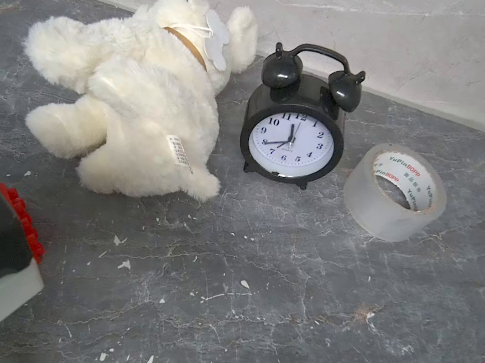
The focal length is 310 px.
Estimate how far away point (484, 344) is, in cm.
31.3
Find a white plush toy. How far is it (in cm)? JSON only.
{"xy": [149, 65], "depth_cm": 22.4}
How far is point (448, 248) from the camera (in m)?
0.360
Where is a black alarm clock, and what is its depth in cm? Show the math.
Pixel: (298, 107)
Edge pixels: (250, 97), (343, 129)
Apparent size = sqrt((343 - 250)**2 + (129 - 97)**2) = 98 px
Actual size ~ 9.1 cm
Distance from the camera = focal length * actual size / apparent size = 310 * 9.1 / 98 = 28.8 cm
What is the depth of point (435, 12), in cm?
39.9
